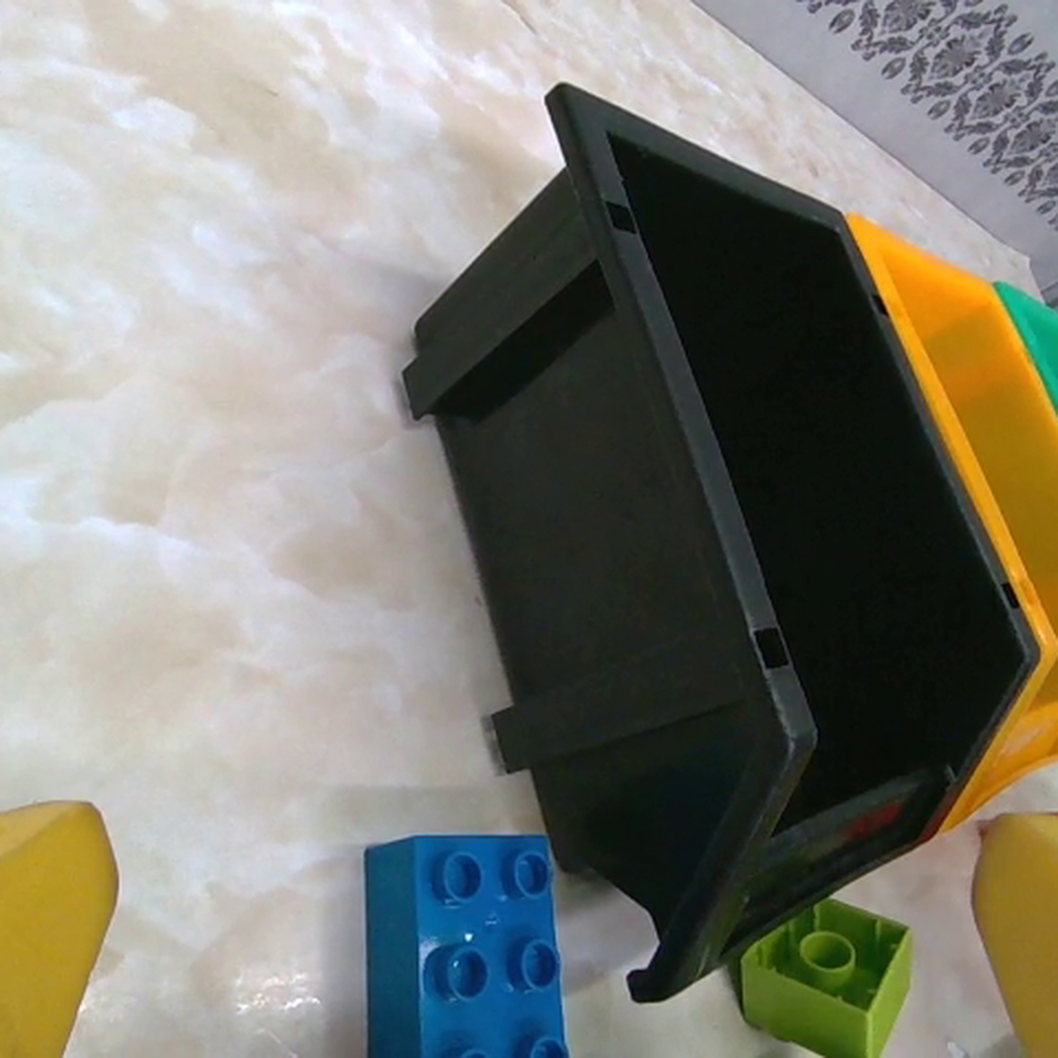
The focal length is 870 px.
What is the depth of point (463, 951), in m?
0.15
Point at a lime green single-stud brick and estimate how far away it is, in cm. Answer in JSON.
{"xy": [827, 975], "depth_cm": 20.4}
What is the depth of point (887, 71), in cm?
54.7
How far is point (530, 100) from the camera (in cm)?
32.6
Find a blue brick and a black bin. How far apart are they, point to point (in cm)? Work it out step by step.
Blue brick: pixel (459, 915), depth ≈ 15.8 cm
Black bin: pixel (763, 638), depth ≈ 14.6 cm
Offset in the image plane ≈ 7.4 cm
Depth offset = 15.8 - 14.6 = 1.2 cm
Total distance = √(offset in the image plane² + depth offset²) = √(7.4² + 1.2²) = 7.5 cm
